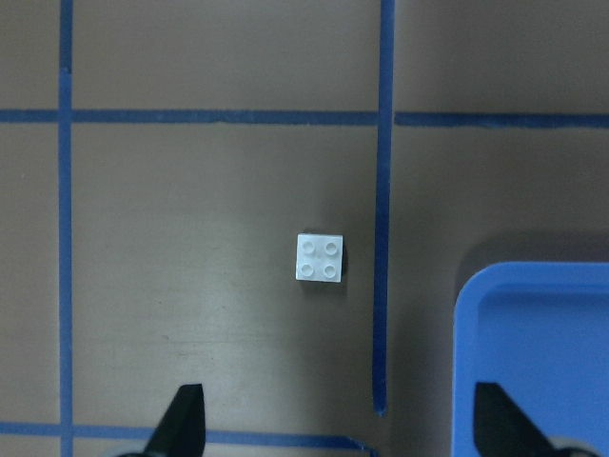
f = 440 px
The white block at (318, 251) width? -> Side to side, the width of the white block at (318, 251) is about 3.2 cm.
